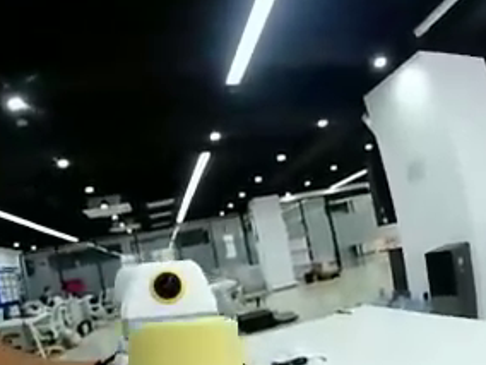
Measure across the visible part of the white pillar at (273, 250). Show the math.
Physical size ≈ 139.9 cm
Endpoints: (264, 198), (280, 289)
Size in pixels = √((280 − 264)² + (289 − 198)²) = 92 px
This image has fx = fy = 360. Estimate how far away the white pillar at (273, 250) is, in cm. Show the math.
Depth = focal length × physical size / size in pixels = 360 × 139.9 / 92 = 547.4 cm
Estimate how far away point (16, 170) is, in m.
3.960
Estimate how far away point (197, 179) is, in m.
5.067
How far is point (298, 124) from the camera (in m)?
4.017
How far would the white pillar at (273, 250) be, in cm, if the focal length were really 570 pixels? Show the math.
Depth = focal length × physical size / size in pixels = 570 × 139.9 / 92 = 866.8 cm
